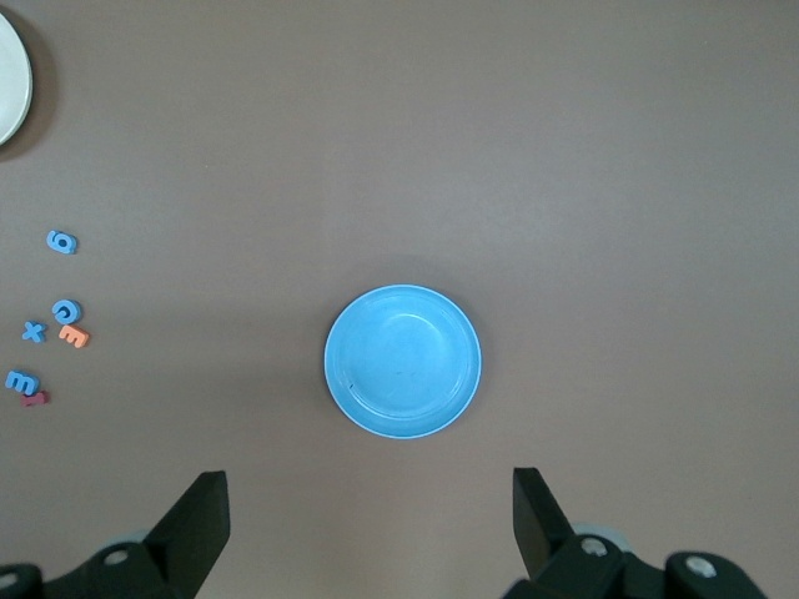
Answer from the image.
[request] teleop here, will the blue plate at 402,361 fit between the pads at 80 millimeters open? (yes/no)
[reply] No.
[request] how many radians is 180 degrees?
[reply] 180 degrees is pi radians, or about 3.1416.
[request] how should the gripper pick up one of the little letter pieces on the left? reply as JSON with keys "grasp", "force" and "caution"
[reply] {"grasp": "pinch from above across opposite edges of one piece", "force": "light", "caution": "some pieces sit close together, so avoid nudging the neighbors"}
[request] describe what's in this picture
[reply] A blue plate sits on a plain grey-brown surface, with a few small colorful letter-shaped pieces and part of a white round object at the left, and two black gripper fingers at the bottom edge.
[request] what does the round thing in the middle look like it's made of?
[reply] It looks like glossy plastic, though a glazed finish could look similar.
